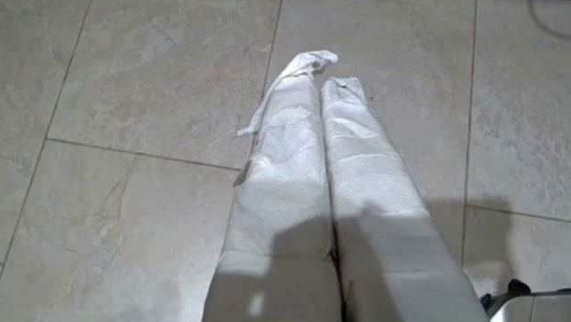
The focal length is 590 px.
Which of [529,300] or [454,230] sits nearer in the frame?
[529,300]

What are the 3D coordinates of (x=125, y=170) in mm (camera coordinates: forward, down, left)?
(939, 15, 263)

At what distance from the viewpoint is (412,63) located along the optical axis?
0.99 metres

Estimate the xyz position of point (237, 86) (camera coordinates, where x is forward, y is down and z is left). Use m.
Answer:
(0.985, -0.128, 0.085)

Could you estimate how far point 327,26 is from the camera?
101.9 cm

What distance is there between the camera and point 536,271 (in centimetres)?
88.2

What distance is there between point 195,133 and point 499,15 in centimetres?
56.7

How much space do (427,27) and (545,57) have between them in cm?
20.3

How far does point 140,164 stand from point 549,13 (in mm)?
753

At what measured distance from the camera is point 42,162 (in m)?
0.94

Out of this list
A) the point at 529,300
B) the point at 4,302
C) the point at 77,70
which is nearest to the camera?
the point at 529,300

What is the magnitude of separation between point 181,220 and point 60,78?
338 mm

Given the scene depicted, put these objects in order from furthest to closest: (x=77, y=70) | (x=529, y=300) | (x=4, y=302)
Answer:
(x=77, y=70) > (x=4, y=302) > (x=529, y=300)

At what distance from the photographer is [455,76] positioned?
0.98 m

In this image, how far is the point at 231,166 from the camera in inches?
36.96

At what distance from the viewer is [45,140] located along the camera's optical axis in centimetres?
95.6

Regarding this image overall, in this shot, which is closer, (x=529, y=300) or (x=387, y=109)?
(x=529, y=300)

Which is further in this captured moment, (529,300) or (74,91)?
(74,91)

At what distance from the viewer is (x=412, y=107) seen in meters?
0.97

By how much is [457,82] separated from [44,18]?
74.0cm

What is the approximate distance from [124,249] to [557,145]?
70.3 centimetres

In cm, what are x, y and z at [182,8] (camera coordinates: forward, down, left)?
(103.4, -27.7, 19.0)

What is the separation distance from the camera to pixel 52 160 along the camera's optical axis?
945 millimetres
